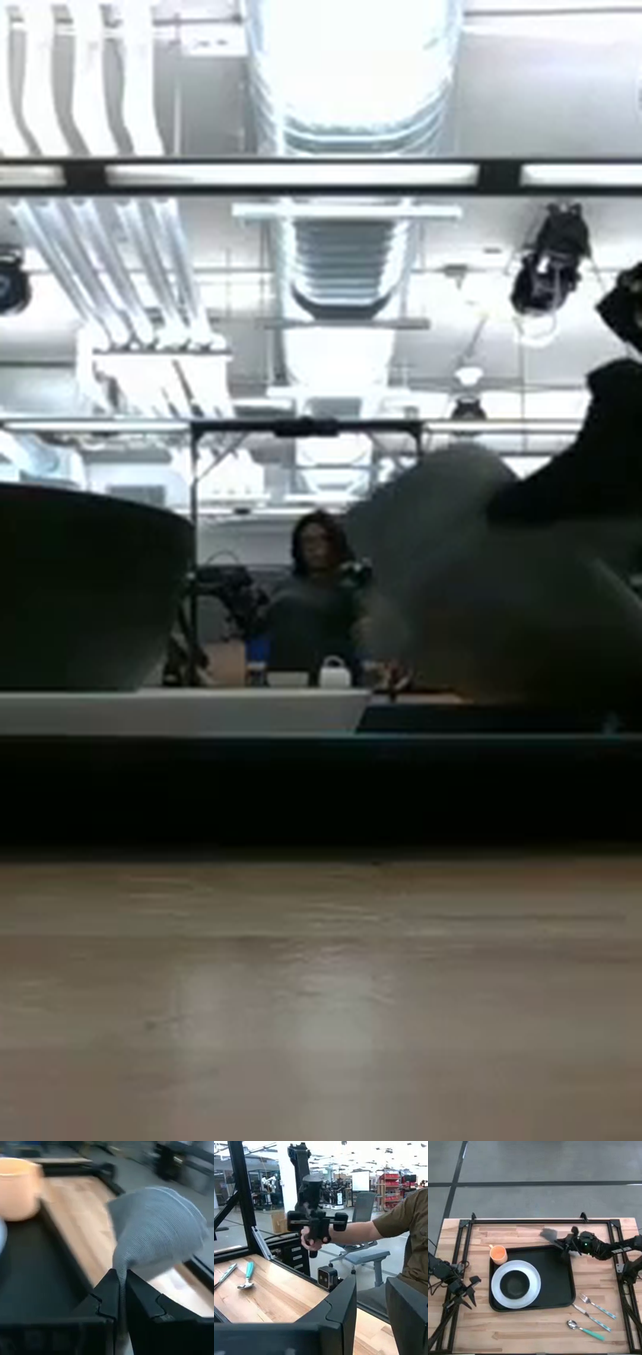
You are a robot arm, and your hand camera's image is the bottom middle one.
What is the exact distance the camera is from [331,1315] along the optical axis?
0.06 meters

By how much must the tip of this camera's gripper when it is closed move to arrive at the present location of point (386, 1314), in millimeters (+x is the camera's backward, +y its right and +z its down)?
(-258, 101, 113)

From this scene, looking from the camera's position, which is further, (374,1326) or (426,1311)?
(374,1326)

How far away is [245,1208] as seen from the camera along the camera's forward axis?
73.4 cm

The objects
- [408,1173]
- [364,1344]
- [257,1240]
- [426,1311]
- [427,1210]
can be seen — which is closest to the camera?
[426,1311]

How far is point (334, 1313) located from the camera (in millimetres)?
64

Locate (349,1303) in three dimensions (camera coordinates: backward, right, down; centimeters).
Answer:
(-7.2, 1.1, 2.1)

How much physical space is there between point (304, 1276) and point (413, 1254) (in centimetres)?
36.1

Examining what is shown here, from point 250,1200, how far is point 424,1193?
60.4cm

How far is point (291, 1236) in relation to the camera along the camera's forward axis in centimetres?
91.4

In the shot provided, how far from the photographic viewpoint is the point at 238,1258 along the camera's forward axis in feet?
2.46

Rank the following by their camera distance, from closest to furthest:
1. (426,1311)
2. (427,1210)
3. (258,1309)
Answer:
(426,1311)
(258,1309)
(427,1210)

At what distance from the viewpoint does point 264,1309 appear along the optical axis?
0.43 metres

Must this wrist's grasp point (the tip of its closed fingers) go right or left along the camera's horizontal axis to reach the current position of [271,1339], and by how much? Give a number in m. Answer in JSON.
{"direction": "left", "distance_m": 0.038}

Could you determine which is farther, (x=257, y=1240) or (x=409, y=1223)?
(x=257, y=1240)

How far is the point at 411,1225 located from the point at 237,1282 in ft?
1.81

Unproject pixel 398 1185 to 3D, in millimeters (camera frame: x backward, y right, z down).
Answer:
(-4052, 1716, -1384)

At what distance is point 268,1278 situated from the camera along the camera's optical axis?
0.56 m

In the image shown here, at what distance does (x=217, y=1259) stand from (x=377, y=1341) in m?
0.61

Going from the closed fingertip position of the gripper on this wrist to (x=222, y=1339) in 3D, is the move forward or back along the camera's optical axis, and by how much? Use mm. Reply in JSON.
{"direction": "back", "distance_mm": 67}

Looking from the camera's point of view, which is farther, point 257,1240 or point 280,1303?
point 257,1240

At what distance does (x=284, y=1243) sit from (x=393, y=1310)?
0.78 metres

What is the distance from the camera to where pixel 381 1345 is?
29.8cm

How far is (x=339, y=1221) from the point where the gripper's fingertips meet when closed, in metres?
0.39

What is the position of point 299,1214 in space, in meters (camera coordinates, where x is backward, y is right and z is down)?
(-0.474, -0.049, -0.079)

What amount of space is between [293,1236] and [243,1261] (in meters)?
0.26

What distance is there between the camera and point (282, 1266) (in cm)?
64.2
